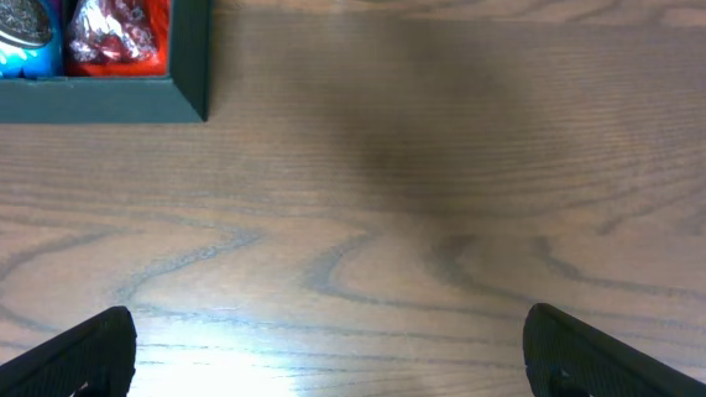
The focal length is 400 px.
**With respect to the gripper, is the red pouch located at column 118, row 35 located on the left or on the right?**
Left, judging by the image.

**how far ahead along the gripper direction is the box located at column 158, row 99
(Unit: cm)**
It's 18.8 centimeters.

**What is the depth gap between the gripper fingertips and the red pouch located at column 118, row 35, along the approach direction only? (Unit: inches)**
8.7 inches.

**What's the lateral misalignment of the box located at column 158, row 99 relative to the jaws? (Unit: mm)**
Best guess: 108 millimeters left.

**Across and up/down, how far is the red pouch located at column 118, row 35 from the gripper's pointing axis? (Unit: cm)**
It's 14.4 centimeters left and 5.4 centimeters up in the gripper's frame.

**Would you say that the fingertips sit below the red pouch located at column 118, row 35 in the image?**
Yes.

